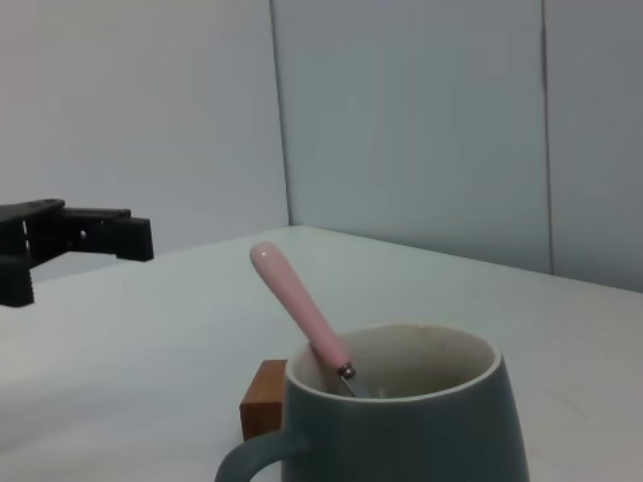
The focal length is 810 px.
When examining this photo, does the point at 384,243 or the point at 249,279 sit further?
the point at 384,243

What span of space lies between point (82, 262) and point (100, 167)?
0.10 meters

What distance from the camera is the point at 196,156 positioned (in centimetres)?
92.3

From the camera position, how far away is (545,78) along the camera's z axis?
2.262 feet

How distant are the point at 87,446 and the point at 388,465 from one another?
248 mm

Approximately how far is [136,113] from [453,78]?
340mm

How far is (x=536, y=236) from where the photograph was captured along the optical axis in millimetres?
731

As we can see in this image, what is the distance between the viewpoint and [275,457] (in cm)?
27.3

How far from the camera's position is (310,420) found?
0.898 ft

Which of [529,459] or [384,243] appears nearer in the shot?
[529,459]

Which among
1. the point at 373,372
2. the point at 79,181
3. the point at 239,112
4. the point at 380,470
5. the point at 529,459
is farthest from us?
the point at 239,112

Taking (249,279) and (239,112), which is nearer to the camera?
(249,279)

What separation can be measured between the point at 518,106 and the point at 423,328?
1.427 feet

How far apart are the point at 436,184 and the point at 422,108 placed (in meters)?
0.08

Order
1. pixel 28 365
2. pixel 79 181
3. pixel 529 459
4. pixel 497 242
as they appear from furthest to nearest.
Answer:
pixel 79 181
pixel 497 242
pixel 28 365
pixel 529 459

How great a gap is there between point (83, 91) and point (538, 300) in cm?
50.1

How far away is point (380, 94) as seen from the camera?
0.84 metres

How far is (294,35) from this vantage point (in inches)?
36.52

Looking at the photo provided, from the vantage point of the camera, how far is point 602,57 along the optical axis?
2.118ft

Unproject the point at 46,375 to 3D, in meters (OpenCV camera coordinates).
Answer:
(-0.193, 0.094, 0.569)

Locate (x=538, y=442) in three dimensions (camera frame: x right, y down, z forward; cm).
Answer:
(10.9, 10.2, 41.4)

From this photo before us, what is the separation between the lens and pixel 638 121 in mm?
634

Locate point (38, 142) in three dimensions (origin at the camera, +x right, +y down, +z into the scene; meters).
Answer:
(-0.286, -0.099, 0.820)
